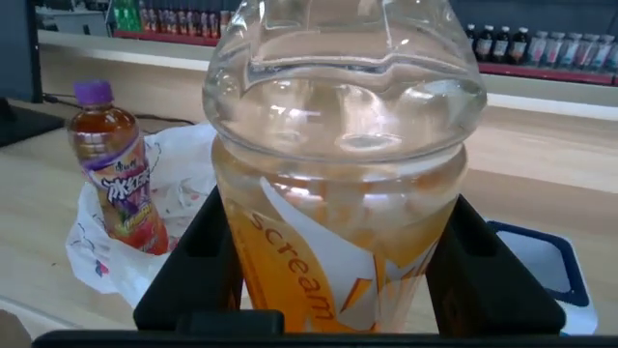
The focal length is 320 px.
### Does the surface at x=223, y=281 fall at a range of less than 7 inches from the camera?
yes

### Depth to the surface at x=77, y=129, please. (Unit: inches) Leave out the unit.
11.4

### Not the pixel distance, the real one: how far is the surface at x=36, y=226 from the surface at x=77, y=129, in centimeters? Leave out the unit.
25.7

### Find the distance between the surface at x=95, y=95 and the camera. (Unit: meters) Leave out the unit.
0.286

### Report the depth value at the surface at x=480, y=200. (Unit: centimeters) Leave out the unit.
51.2

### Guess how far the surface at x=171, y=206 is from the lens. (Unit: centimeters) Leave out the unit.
46.0

